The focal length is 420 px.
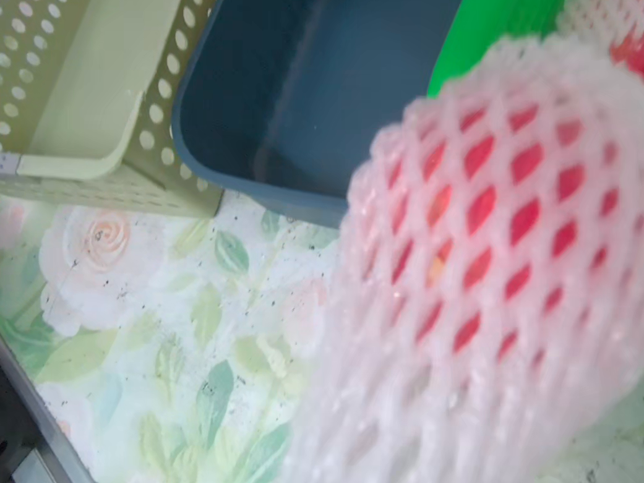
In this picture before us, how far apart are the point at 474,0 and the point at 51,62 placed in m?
0.377

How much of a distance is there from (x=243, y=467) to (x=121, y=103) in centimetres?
28.0

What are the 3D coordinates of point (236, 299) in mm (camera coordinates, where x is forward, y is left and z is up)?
(278, 50, -36)

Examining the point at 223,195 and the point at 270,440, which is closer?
the point at 270,440

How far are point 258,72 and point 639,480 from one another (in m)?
0.316

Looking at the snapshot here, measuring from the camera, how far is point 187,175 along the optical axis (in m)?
0.279

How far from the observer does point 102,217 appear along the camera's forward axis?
348 millimetres

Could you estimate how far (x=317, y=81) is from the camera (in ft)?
1.009

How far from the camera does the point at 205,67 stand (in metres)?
0.269

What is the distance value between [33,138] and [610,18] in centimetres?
42.4

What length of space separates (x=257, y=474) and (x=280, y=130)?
0.205 metres

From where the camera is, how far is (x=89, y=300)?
327 mm

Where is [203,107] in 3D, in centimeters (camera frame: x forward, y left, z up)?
(26.7, 6.4, 7.0)

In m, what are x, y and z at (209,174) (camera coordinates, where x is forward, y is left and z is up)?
(0.230, 0.053, 0.030)

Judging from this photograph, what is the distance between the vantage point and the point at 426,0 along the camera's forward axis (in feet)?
0.956

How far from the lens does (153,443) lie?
10.61 inches

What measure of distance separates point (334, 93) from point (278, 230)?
9.7 centimetres

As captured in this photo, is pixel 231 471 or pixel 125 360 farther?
pixel 125 360

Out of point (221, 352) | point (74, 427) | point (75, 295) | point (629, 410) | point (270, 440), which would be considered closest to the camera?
point (629, 410)

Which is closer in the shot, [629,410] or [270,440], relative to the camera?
[629,410]

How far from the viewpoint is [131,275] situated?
1.046 ft

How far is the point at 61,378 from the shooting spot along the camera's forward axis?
1.033ft

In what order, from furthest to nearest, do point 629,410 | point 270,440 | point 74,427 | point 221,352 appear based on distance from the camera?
1. point 74,427
2. point 221,352
3. point 270,440
4. point 629,410
